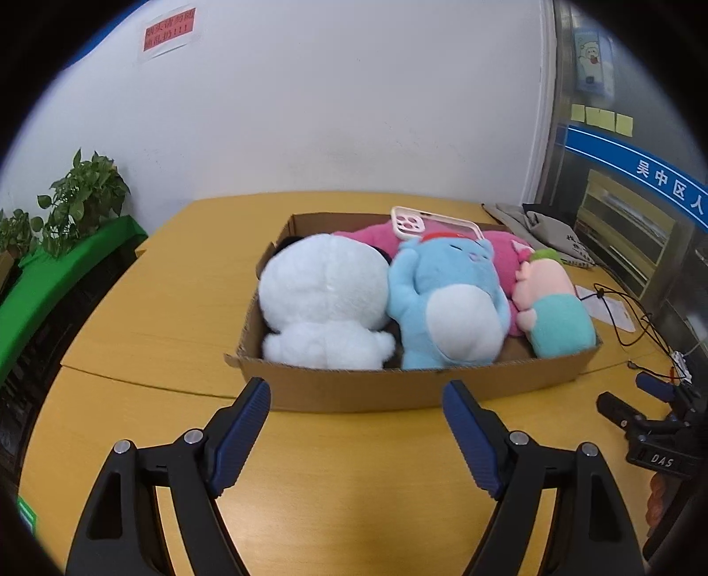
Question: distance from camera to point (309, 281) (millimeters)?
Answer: Somewhere near 263mm.

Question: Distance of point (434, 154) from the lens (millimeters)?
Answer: I'd say 817mm.

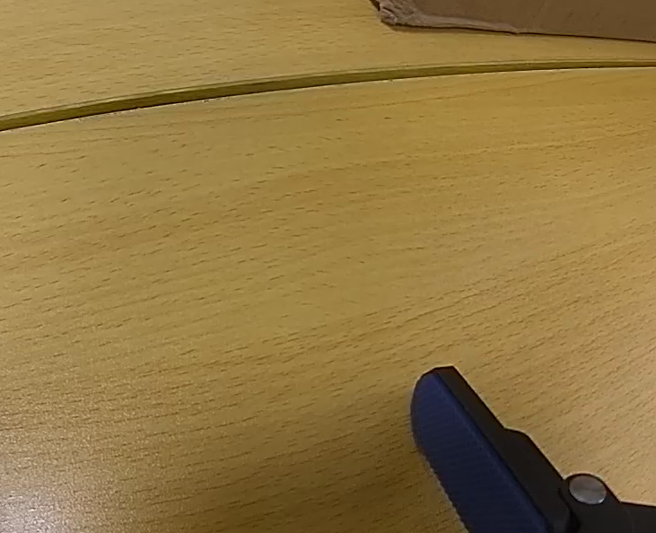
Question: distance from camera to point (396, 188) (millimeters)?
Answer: Somewhere near 191mm.

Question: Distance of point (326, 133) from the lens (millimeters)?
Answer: I'd say 197mm.

